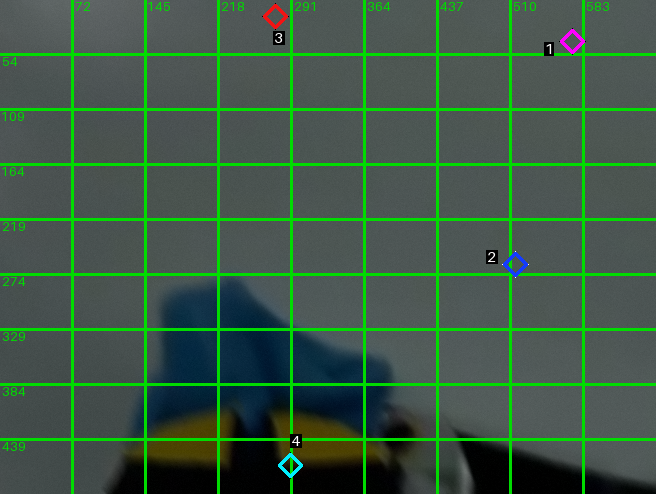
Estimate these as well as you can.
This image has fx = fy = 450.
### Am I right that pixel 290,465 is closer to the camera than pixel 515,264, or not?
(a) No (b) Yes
b

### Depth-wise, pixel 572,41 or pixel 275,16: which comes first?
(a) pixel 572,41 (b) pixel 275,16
a

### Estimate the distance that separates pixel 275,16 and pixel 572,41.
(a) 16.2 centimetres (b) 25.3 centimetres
a

